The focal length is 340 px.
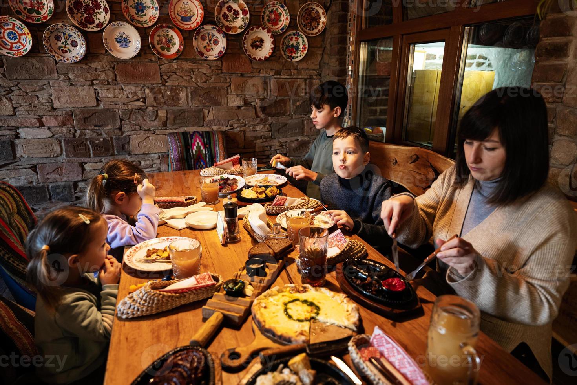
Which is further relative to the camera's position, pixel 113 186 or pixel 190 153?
pixel 190 153

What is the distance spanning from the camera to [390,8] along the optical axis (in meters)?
3.18

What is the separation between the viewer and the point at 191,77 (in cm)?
359

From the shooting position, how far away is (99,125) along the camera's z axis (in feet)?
11.3

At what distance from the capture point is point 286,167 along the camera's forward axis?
2809 millimetres

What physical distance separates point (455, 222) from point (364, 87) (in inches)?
103

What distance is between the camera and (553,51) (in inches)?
67.9

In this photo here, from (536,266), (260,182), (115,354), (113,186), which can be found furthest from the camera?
(260,182)

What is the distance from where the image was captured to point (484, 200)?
134 cm

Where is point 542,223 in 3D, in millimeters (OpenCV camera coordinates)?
(831, 101, 1125)

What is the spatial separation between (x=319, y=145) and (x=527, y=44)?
60.6 inches

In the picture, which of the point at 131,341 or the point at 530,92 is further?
the point at 530,92

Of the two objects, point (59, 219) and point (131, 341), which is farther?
point (59, 219)

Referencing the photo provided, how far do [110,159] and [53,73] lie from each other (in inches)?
35.9

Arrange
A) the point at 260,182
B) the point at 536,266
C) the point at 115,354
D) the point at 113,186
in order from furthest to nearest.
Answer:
the point at 260,182
the point at 113,186
the point at 536,266
the point at 115,354

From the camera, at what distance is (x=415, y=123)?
3.09 meters

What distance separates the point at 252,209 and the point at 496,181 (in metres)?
1.04

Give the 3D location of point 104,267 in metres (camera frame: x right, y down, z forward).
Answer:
(-0.70, 0.29, 1.32)

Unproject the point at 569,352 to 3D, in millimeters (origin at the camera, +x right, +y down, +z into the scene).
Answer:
(1497, 855, 1835)

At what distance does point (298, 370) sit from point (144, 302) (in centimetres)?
51

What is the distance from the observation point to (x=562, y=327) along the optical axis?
1797 mm

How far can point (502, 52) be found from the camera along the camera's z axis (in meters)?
2.21

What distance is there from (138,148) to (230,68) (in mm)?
1294
